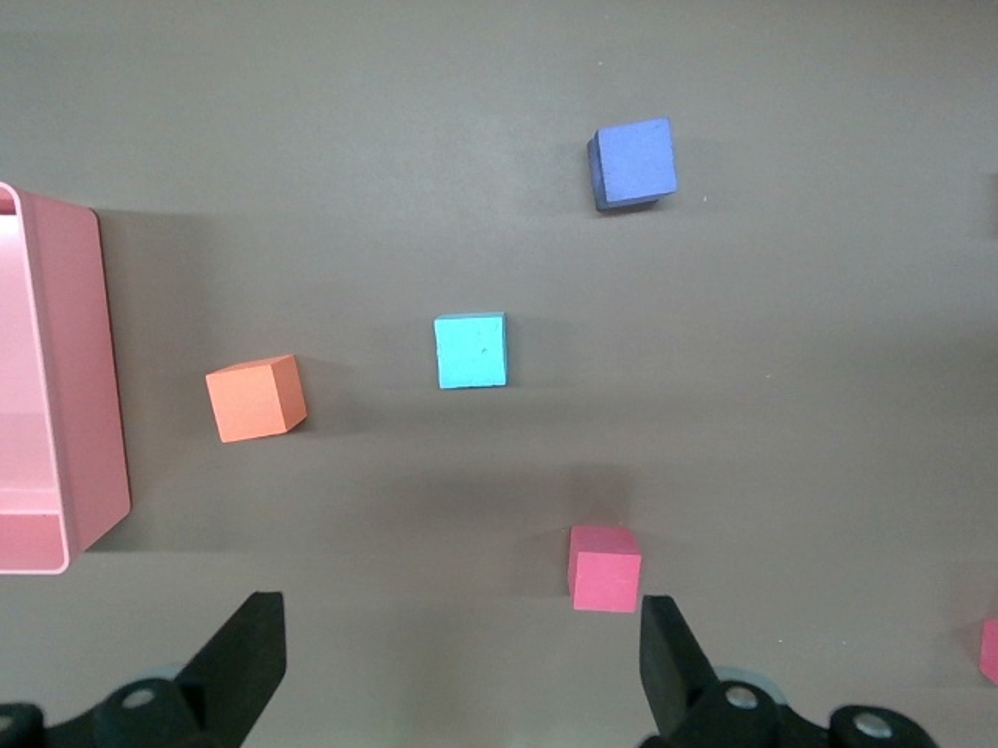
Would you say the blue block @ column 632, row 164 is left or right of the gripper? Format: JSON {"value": "right"}
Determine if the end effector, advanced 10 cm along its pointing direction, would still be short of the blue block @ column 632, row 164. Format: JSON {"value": true}
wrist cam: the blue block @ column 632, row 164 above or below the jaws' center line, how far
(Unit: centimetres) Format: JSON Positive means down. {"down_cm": -20.9}
